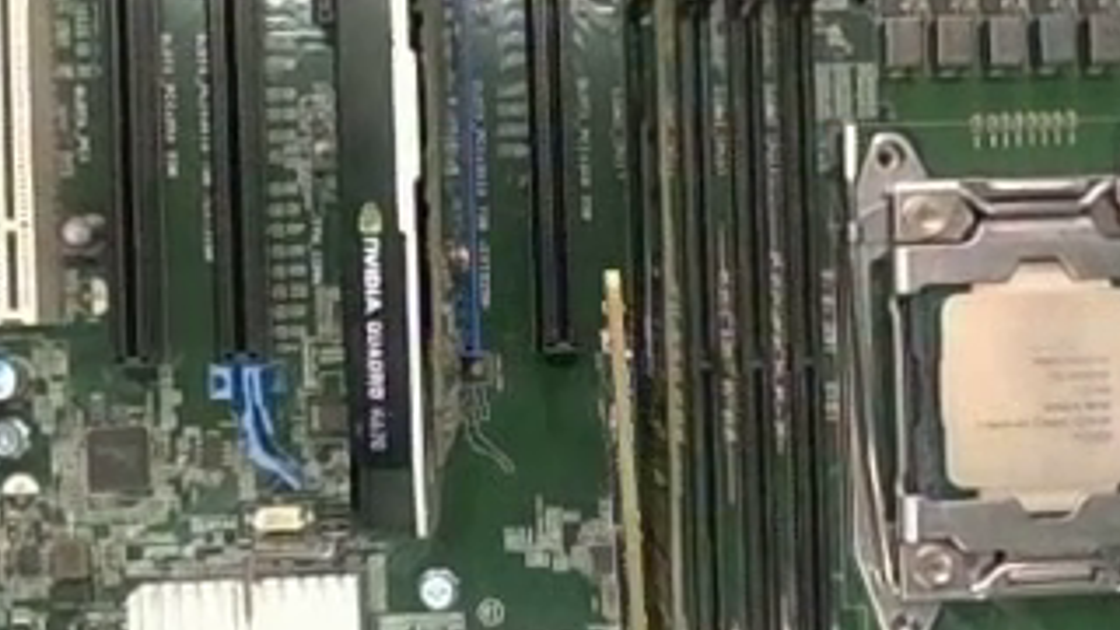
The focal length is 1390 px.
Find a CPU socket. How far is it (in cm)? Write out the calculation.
Position in the image: (1037, 383)
Endpoints: (1023, 180), (1048, 592)
Size in the image = sqrt((1048 - 1023)^2 + (592 - 180)^2) = 413 px
Physical size: about 8.3 cm
Depth = focal length * physical size / size in the image = 1390 * 8.3 / 413 = 27.9 cm
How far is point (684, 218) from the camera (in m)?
0.27
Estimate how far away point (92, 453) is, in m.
0.27
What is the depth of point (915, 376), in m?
0.28
